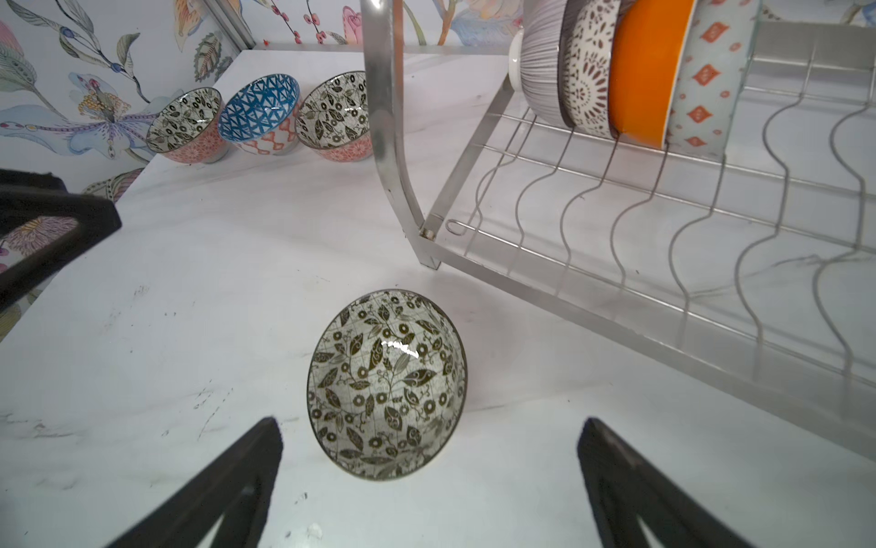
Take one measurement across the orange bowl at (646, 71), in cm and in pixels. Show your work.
Real size ~ 4.5 cm
Edge pixels: (611, 59), (677, 74)
Apparent size = sqrt((677 - 611)**2 + (74 - 59)**2) = 68 px
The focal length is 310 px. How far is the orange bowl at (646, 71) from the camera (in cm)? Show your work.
Distance = focal length * real size / apparent size = 310 * 4.5 / 68 = 20.5 cm
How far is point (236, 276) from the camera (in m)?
0.36
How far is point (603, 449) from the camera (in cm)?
8.2
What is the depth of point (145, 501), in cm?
27.3
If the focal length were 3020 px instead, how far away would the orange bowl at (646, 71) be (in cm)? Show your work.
Distance = focal length * real size / apparent size = 3020 * 4.5 / 68 = 199.9 cm
